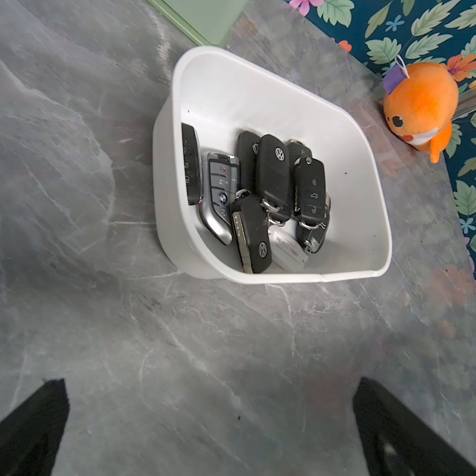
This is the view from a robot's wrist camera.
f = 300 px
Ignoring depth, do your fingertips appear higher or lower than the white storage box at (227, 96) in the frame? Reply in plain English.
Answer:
The fingertips are lower in the frame.
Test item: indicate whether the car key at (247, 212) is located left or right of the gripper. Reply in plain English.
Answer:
With respect to the fingers, the car key at (247, 212) is located on the right.
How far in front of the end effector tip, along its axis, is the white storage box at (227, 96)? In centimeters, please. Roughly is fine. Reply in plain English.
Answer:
The fingertips would draw even with the white storage box at (227, 96) after a forward move of 22 cm.
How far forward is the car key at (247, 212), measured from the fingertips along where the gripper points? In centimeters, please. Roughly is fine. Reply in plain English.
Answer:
Ignoring sideways offset, the car key at (247, 212) is ahead of the fingertips along the approach axis by 17 cm.
